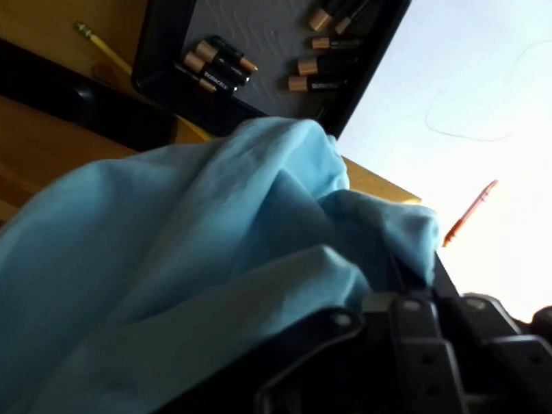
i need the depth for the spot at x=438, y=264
14.9 centimeters.
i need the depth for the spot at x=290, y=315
14.0 centimeters.
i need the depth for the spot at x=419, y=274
14.3 centimeters.
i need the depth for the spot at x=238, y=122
43.9 centimeters.
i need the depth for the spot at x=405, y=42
39.5 centimeters.
